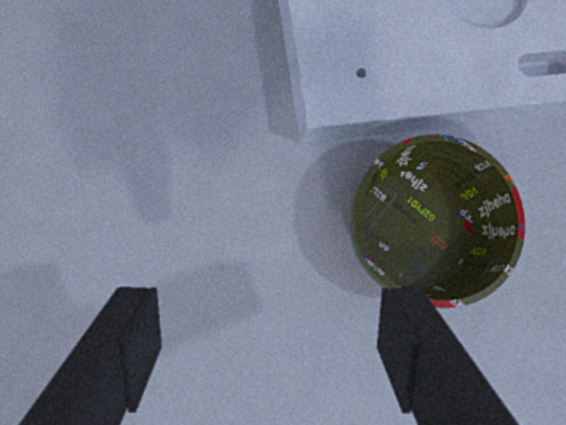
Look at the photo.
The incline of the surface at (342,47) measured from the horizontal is 0°.
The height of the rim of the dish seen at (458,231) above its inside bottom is 2.4 centimetres.
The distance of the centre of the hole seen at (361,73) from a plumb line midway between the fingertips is 10.4 centimetres.
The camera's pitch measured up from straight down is 12°.
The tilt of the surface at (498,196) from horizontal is 84°.
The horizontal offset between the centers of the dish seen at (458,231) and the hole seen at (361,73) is 6.6 centimetres.
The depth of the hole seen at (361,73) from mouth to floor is 0.5 centimetres.
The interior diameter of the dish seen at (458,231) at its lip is 6.1 centimetres.
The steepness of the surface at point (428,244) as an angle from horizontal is 0°.
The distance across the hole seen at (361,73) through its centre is 0.4 centimetres.
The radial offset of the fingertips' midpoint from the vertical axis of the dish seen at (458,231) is 7.6 centimetres.
